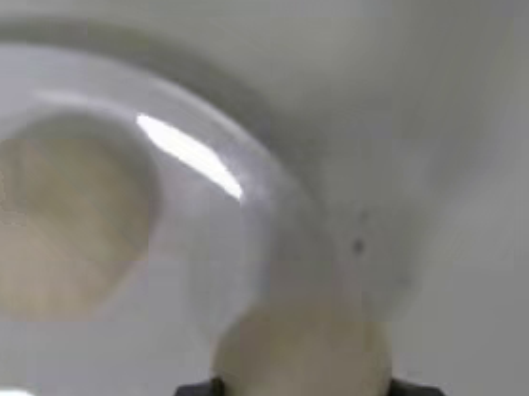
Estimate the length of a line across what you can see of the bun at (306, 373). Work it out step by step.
Real size ≈ 6.7 cm
Opposite edges: (214, 373), (391, 373)
Apparent size = 391 − 214 = 177 px
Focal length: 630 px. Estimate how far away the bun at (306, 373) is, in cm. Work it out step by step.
Distance from the camera = focal length × real size / apparent size = 630 × 6.7 / 177 = 23.8 cm
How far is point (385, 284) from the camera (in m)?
0.33
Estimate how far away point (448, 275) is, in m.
0.33
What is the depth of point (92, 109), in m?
0.28
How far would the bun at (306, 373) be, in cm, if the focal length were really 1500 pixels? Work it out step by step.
Distance from the camera = focal length × real size / apparent size = 1500 × 6.7 / 177 = 56.8 cm
